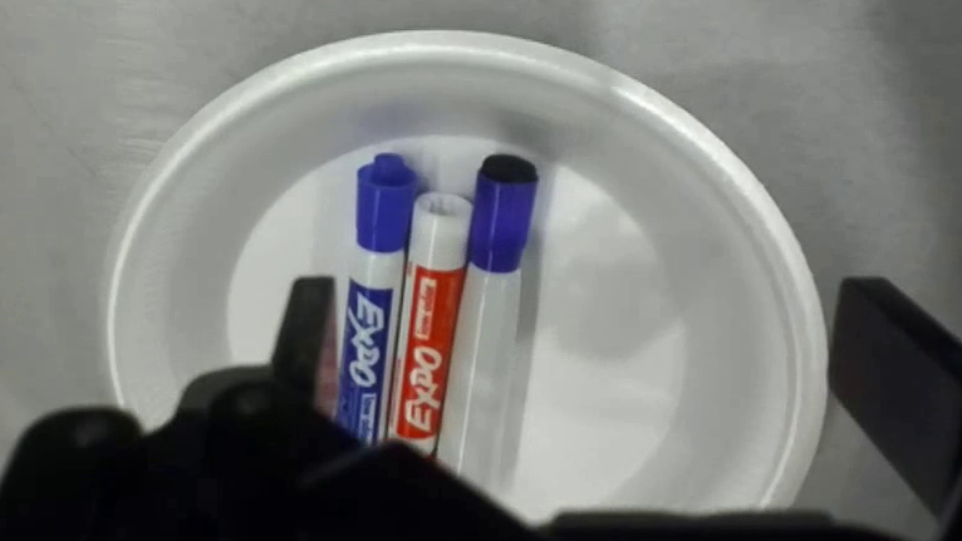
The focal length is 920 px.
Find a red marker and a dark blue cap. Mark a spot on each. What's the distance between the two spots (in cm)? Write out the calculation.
Red marker: at (440, 226), depth: about 27.1 cm
Dark blue cap: at (506, 176), depth: about 26.6 cm
Gap in the image plane: about 2.4 cm
Depth gap = 27.1 - 26.6 = 0.5 cm
Distance = sqrt(gap in the image plane^2 + depth gap^2) = sqrt(2.4^2 + 0.5^2) = 2.5 cm
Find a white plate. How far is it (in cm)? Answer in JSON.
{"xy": [675, 310], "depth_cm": 28.8}
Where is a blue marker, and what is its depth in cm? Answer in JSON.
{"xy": [389, 185], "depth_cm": 27.2}
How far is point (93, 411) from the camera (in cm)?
11.1
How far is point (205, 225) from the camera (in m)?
0.291
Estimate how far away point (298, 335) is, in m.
0.133
